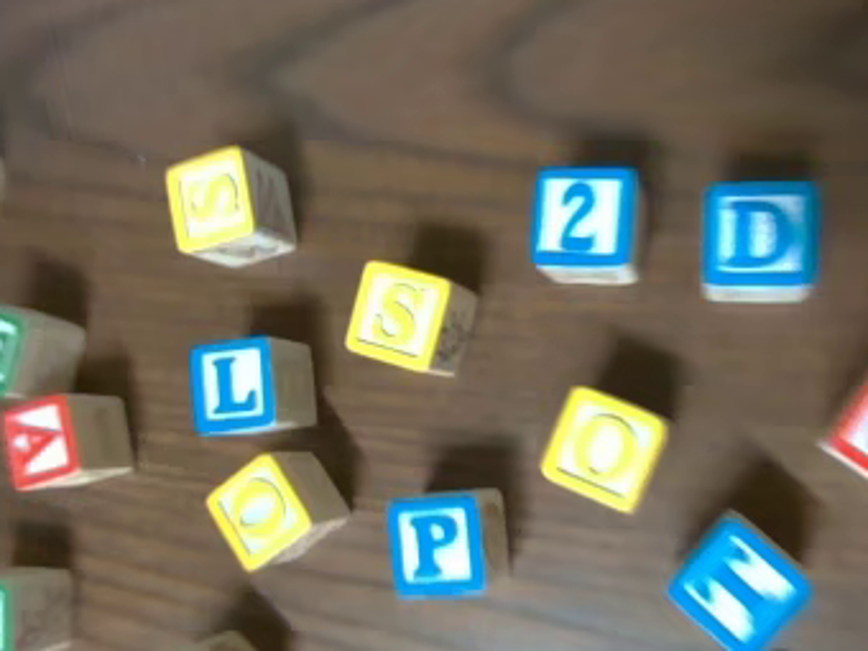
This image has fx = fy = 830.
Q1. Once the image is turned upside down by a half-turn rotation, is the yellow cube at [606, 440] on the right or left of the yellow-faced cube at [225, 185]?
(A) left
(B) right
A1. (A) left

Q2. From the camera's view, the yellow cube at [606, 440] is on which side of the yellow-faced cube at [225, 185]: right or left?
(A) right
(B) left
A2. (A) right

